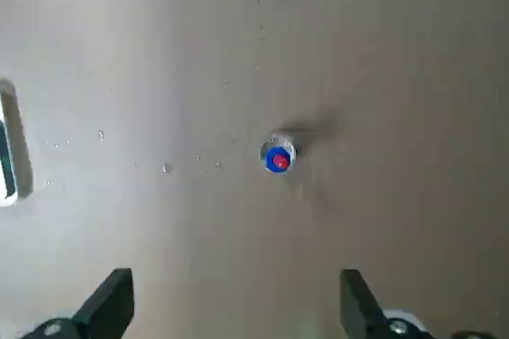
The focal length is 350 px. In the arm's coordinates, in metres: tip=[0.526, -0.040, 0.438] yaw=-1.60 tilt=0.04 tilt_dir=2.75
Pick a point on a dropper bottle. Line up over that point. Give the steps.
Dropper bottle: pixel (278, 159)
Going straight down, the gripper lands at: (258, 142)
Offset right in the image ≈ 0.029 m
Offset up in the image ≈ -0.008 m
Image right, in the arm's axes = (cos(yaw), sin(yaw)) = (cos(-1.60), sin(-1.60)) = (-0.029, -1.000)
Image up, in the arm's axes = (-sin(yaw), cos(yaw)) = (1.000, -0.029)
Move = offset right × image right + offset up × image up = 0.029 × (-0.029, -1.000) + (-0.008) × (1.000, -0.029) = (-0.009, -0.029) m
Goal = tip + move = (0.526, -0.040) + (-0.009, -0.029) = (0.517, -0.069) m
Distance to move = √((-0.009)² + (-0.029)²) = 0.030 m
Lined up before the move (within 0.02 m)? 0.030 ≥ 0.02, so no
